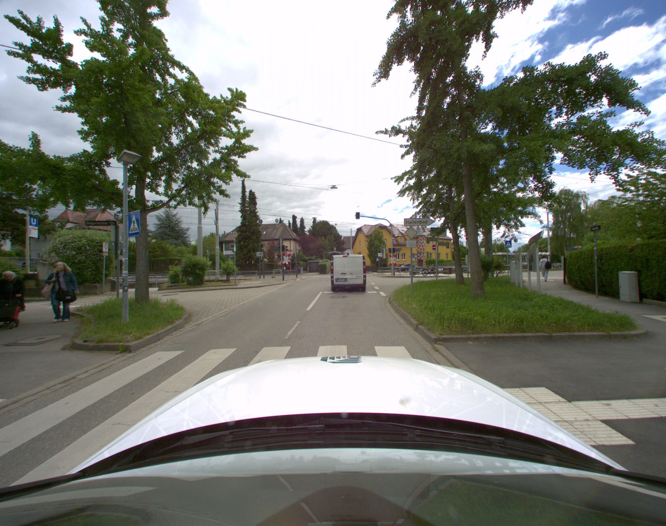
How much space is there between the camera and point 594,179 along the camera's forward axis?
7.28 meters

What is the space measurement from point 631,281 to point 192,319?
13.9 m

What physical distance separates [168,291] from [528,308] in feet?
62.4

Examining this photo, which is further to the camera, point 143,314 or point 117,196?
point 117,196

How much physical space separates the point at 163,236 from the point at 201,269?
50478mm

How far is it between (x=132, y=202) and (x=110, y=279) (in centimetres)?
1176

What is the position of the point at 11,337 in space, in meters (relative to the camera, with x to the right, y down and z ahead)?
(-7.18, 1.66, 5.48)

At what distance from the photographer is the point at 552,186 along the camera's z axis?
677cm

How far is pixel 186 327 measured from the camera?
655 centimetres

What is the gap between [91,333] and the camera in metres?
5.22

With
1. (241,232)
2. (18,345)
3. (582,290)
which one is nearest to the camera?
(18,345)

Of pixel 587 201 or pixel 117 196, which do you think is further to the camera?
pixel 587 201

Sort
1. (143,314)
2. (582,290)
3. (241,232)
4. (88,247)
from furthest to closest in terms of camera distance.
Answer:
(241,232) → (88,247) → (582,290) → (143,314)

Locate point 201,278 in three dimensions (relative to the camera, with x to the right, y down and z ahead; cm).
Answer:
(-981, 122, 1797)

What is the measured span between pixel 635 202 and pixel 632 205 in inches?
17.6

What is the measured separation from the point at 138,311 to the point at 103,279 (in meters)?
12.0

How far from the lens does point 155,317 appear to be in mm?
6387

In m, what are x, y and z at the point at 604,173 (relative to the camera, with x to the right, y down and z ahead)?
(6.44, -2.09, 6.02)

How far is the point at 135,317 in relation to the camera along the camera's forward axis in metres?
6.43

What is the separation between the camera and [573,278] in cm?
1326

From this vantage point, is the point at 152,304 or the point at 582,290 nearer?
the point at 152,304

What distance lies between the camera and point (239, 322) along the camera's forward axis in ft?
22.2

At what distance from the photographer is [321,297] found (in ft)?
35.5
